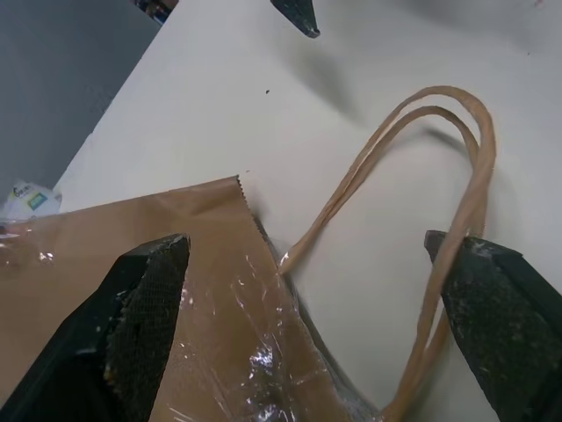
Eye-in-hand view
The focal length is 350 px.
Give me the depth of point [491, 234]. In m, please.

0.10

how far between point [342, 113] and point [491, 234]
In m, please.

0.09

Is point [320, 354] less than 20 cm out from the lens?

Yes.

